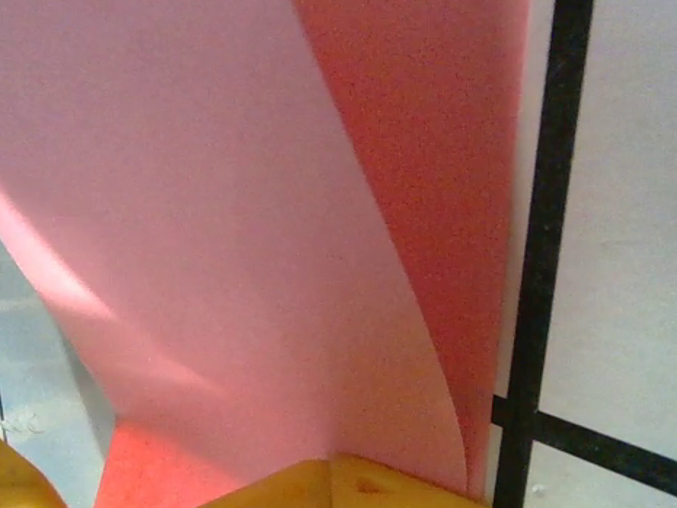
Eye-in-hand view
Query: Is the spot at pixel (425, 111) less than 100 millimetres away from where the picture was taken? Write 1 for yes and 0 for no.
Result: 1
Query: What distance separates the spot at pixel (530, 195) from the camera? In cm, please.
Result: 6.5 centimetres
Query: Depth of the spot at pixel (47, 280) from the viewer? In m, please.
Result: 0.156 metres
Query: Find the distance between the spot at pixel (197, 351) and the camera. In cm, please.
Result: 11.1 centimetres
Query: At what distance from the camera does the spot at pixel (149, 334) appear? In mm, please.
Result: 122 millimetres
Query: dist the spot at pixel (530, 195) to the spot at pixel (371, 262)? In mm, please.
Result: 23 millimetres
